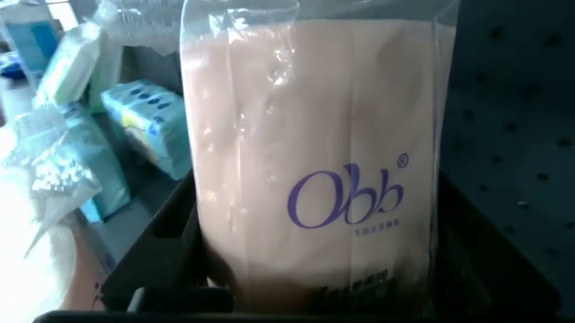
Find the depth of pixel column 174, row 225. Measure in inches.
I'd say 3.4 in.
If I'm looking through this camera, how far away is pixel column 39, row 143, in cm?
Looks like 18.9 cm.
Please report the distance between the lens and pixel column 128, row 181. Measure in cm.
Pixel column 128, row 181 sits about 49.3 cm away.
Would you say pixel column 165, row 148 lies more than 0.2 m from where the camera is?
Yes.
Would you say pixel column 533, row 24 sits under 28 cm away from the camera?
Yes.
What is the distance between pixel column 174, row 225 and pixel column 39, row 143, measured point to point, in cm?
~16.3 cm
